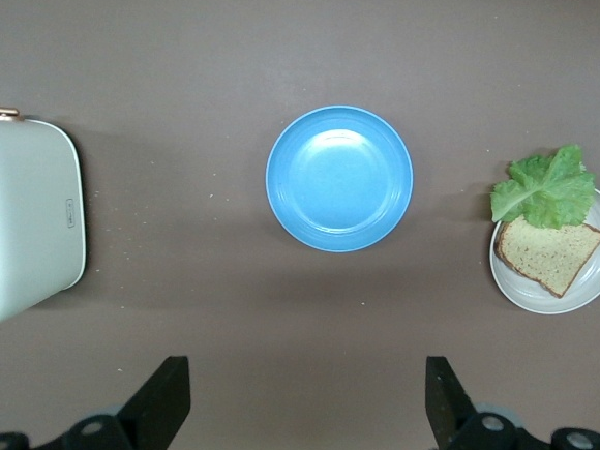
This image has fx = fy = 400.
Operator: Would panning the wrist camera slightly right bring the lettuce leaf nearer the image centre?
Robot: yes
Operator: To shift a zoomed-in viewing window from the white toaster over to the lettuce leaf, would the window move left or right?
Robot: right
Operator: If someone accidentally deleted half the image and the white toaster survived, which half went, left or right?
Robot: right
